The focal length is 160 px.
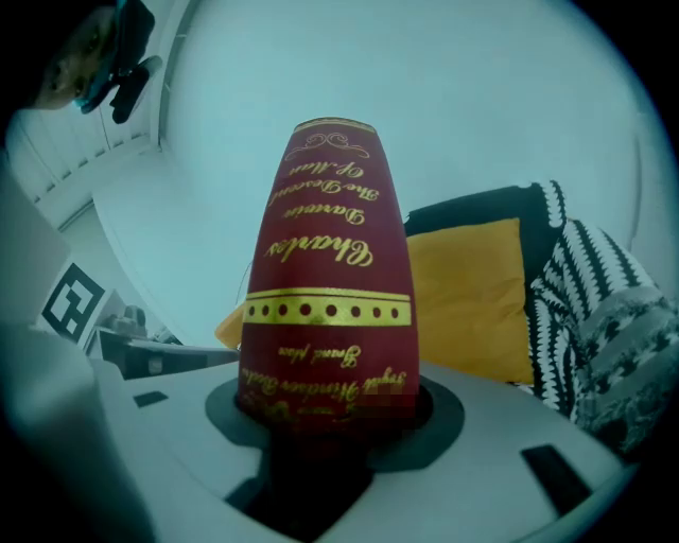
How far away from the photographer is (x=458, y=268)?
0.300 metres

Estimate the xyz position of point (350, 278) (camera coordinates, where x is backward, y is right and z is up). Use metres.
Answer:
(-0.054, 0.004, -0.002)

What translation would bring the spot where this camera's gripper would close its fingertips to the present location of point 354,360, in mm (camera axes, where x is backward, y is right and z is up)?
(59, 12, 25)

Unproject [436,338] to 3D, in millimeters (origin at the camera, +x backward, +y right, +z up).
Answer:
(-283, 201, -137)

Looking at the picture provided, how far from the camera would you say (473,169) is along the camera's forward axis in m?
0.319

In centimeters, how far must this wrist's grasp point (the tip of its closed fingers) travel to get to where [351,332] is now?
6.7

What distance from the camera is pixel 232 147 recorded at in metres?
0.687

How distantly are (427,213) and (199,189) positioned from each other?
179.6cm

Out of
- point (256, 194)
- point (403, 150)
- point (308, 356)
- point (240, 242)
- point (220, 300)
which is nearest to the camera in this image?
point (308, 356)

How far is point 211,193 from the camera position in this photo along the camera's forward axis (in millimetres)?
1063

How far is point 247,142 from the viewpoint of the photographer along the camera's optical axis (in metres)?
0.628

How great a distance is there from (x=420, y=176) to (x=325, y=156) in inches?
19.41

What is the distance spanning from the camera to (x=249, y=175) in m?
0.763

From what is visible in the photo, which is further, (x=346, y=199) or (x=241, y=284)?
(x=241, y=284)

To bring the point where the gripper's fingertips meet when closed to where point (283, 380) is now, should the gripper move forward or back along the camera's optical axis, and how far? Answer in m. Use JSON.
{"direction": "back", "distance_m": 0.061}

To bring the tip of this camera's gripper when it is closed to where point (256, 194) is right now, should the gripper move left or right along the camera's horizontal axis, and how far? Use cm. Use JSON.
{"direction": "left", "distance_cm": 47.7}

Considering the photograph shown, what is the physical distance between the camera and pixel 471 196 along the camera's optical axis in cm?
35.9

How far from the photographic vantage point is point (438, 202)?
0.432 m

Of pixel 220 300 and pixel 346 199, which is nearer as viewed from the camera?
pixel 346 199

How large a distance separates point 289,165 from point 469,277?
0.372 meters

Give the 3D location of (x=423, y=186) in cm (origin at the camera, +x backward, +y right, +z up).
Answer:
(-42.7, 26.6, 26.5)

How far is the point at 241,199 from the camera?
932 millimetres

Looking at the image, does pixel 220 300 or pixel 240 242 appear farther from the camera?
pixel 220 300

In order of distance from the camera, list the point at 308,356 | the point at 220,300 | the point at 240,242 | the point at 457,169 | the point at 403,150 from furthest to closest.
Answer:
the point at 220,300, the point at 240,242, the point at 403,150, the point at 457,169, the point at 308,356

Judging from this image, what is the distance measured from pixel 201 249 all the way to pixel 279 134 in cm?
150.8

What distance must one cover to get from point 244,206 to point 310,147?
114.5 centimetres

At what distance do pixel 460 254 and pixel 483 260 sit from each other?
51 millimetres
